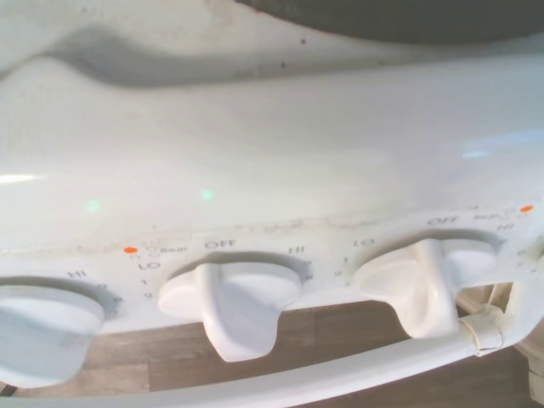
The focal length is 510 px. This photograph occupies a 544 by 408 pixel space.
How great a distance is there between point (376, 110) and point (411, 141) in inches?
0.47

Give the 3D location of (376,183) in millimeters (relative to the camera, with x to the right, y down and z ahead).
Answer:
(26, -6, 134)

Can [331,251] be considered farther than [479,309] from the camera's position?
No

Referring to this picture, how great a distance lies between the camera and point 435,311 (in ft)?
0.529

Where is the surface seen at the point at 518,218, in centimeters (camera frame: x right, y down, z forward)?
(7.7, 0.4, 16.6)

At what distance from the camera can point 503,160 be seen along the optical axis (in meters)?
0.135

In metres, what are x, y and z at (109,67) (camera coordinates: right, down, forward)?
(-0.043, -0.035, 0.130)

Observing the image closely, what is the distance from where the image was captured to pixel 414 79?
12.7 cm

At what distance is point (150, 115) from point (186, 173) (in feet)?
0.053

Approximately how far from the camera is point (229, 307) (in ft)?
0.523

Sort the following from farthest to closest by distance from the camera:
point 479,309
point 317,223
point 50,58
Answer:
point 479,309 > point 317,223 > point 50,58

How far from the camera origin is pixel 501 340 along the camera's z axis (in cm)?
27.7

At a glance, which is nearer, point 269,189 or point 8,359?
point 269,189

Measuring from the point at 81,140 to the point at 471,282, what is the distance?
0.501 feet

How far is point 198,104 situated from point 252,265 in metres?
0.058

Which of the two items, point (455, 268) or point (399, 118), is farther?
point (455, 268)

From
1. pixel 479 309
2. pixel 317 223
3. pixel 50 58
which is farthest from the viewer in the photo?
pixel 479 309

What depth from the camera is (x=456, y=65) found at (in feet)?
0.421

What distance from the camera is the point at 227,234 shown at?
152 millimetres

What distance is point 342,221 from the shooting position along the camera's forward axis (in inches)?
5.99

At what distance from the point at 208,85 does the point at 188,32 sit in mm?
19

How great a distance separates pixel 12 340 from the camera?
0.525 ft

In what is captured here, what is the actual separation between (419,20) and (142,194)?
3.29 inches
